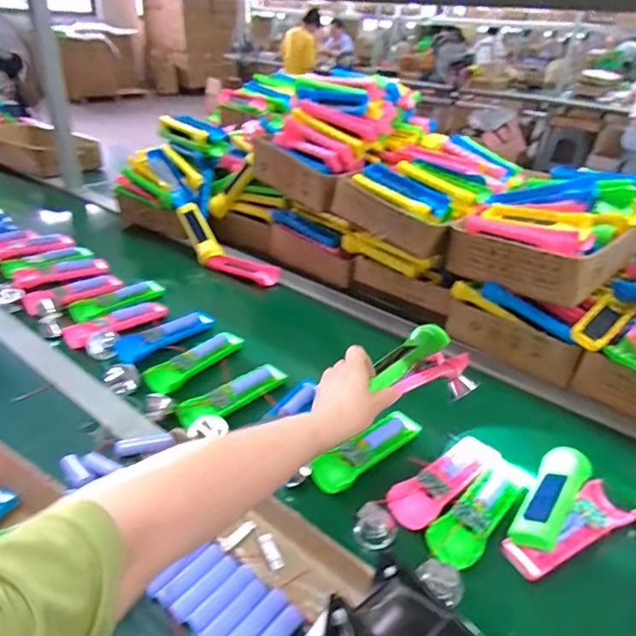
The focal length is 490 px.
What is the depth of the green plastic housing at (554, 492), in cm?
53.2
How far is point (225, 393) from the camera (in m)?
0.658
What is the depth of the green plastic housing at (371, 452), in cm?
59.4
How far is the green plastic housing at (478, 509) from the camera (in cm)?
52.7
